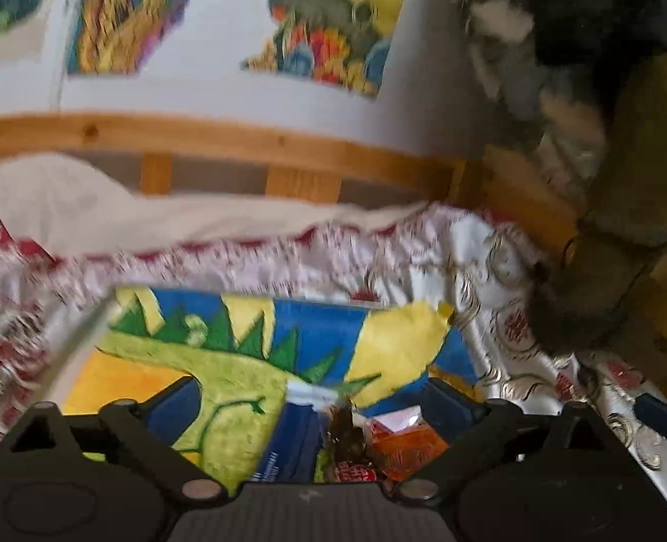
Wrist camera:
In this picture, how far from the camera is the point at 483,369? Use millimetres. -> 338 mm
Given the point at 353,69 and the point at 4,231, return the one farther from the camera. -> the point at 353,69
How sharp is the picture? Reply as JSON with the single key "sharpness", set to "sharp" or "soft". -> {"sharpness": "soft"}
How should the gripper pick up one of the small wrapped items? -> Close on it gently from both sides, so the wrapper doesn't tear and the contents aren't crushed.
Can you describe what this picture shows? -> A black gripper is in front of a colourful tray or box with a green, spiky-backed creature on it and some small wrapped items, on a patterned cloth by a wooden rail.
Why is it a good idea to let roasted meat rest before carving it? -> Resting helps the meat hold on to its juices, so less runs out when it's cut.
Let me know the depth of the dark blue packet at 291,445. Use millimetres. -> 225 mm
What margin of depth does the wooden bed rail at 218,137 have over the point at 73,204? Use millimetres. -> 89 mm
